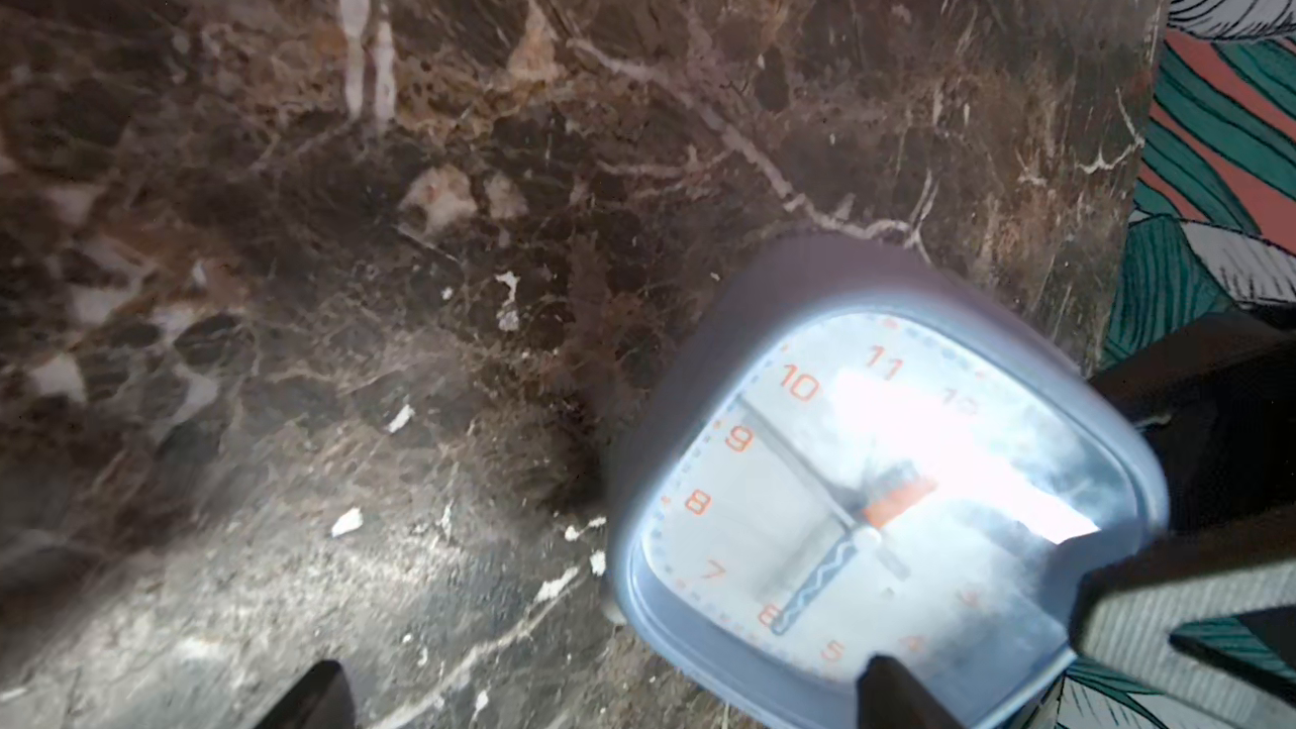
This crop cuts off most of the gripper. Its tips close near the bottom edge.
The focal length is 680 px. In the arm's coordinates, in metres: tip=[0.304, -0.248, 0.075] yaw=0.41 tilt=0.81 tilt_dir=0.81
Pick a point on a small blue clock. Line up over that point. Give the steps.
Small blue clock: pixel (876, 476)
Where the gripper would land: (398, 537)
Offset right in the picture ≈ 0.061 m
Offset up in the picture ≈ 0.015 m
Picture right, in the arm's axes = (cos(yaw), sin(yaw)) = (cos(0.41), sin(0.41)) = (0.917, 0.399)
Picture up, in the arm's axes = (-sin(yaw), cos(yaw)) = (-0.399, 0.917)
Move = offset right * picture right + offset up * picture up = 0.061 * (0.917, 0.399) + 0.015 * (-0.399, 0.917) = (0.050, 0.038) m
Goal = tip + move = (0.304, -0.248) + (0.050, 0.038) = (0.354, -0.210) m
Length of the move = sqrt(0.050^2 + 0.038^2) = 0.063 m
Lined up before the move (within 0.02 m)? 0.063 >= 0.02, so no
